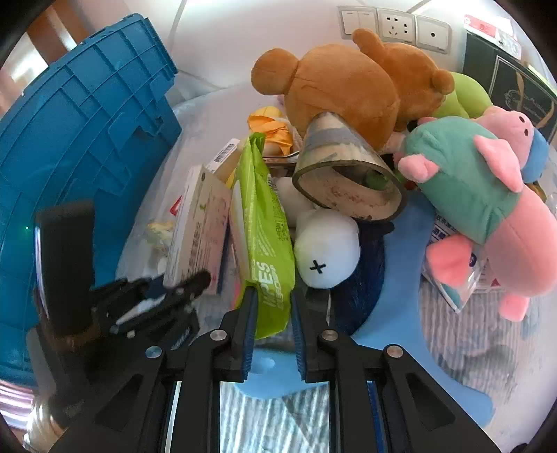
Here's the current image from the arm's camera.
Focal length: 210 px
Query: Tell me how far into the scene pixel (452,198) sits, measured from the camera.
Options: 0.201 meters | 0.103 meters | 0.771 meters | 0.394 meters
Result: 0.103 meters
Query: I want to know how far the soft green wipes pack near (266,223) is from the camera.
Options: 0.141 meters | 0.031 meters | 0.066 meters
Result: 0.141 meters
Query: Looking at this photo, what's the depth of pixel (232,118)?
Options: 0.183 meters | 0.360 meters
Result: 0.360 meters
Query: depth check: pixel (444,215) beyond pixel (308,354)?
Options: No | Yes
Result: Yes
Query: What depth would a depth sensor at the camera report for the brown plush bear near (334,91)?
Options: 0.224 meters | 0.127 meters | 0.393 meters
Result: 0.127 meters
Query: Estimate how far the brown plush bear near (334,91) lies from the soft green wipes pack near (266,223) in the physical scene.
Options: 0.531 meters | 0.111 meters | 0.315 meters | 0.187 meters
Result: 0.111 meters
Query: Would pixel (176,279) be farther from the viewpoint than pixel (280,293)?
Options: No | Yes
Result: Yes
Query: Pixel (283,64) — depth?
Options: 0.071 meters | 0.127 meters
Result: 0.127 meters
